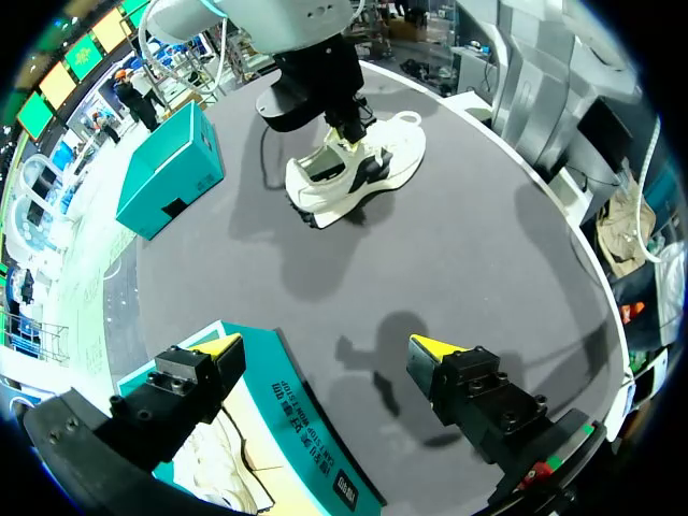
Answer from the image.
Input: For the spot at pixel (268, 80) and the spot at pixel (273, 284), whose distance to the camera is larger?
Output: the spot at pixel (268, 80)
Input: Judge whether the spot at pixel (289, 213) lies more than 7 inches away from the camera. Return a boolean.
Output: True
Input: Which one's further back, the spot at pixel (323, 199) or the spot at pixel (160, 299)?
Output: The spot at pixel (160, 299) is farther.
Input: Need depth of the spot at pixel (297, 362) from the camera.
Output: Looks like 12 inches.
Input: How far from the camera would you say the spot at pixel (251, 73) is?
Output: 86 inches from the camera.
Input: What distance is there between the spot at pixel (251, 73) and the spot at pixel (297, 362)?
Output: 136 inches or so.
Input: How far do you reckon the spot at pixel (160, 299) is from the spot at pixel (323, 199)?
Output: The distance is about 17 inches.
